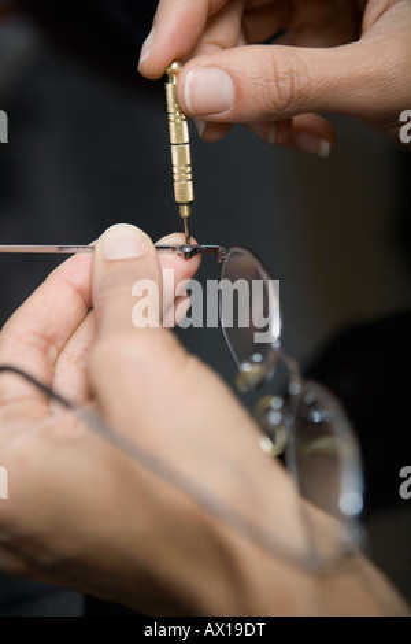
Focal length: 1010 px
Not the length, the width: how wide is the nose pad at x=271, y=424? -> Side to side, the width of the nose pad at x=271, y=424 is about 0.7 cm.
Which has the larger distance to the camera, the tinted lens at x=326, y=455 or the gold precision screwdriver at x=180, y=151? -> Between the tinted lens at x=326, y=455 and the gold precision screwdriver at x=180, y=151, the object deeper in the scene is the gold precision screwdriver.
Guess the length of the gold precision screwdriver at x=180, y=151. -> At its longest, the gold precision screwdriver at x=180, y=151 measures roughly 6.3 cm.
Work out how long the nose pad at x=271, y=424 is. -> Tip to tip, the nose pad at x=271, y=424 measures about 1.7 cm.
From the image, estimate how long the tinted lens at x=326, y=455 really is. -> A ruler laid along the tinted lens at x=326, y=455 would read about 4.4 cm.
